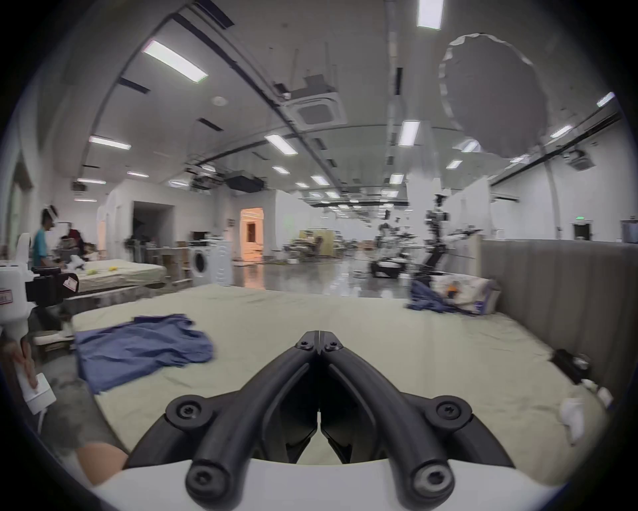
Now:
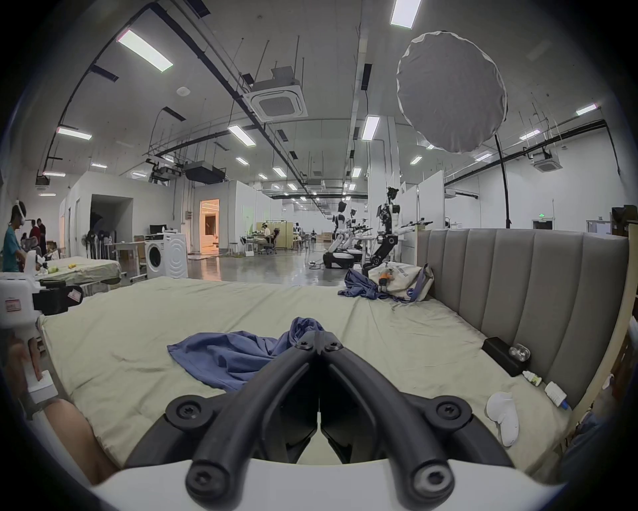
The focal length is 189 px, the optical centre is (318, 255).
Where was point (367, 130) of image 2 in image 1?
[404, 135]
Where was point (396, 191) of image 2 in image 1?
[443, 197]
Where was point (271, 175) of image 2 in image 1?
[311, 183]
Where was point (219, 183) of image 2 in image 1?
[259, 192]
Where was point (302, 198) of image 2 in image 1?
[343, 205]
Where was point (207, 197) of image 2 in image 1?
[248, 205]
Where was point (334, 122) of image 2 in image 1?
[371, 129]
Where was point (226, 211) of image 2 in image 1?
[268, 219]
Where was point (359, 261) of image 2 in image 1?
[405, 270]
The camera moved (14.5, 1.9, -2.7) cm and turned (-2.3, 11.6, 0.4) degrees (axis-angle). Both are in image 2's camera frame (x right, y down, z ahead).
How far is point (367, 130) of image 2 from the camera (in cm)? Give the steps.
Same point in image 1: (404, 135)
Lens distortion: too large to triangulate
Depth ≈ 396.7 cm
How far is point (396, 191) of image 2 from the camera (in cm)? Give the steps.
Same point in image 1: (443, 197)
Lens distortion: too large to triangulate
Depth ≈ 261.7 cm
